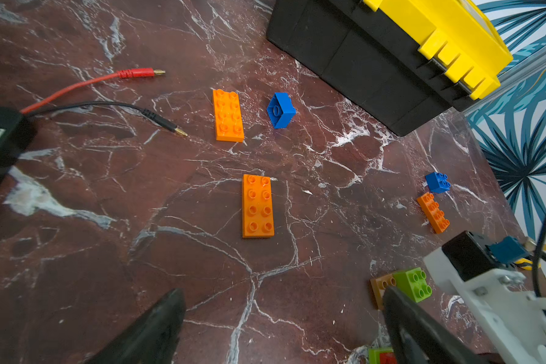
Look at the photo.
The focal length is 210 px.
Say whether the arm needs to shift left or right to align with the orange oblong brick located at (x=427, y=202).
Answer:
Right.
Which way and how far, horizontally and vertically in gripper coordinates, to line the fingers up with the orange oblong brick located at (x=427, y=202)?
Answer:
Right 25.7 centimeters, down 11.0 centimeters.
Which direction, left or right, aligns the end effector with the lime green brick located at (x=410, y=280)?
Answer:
Right.
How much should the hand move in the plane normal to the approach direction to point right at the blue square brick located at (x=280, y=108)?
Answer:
Left 0.2 centimeters, up 4.4 centimeters.
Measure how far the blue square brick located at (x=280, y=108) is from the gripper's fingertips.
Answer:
Approx. 22.4 centimeters.
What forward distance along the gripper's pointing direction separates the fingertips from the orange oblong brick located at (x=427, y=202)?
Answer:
Approx. 24.5 centimeters.
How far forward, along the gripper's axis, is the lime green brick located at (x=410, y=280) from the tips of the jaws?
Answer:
Approx. 10.7 centimeters.
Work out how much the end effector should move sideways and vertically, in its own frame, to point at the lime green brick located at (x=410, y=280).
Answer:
Right 15.5 centimeters, down 12.5 centimeters.
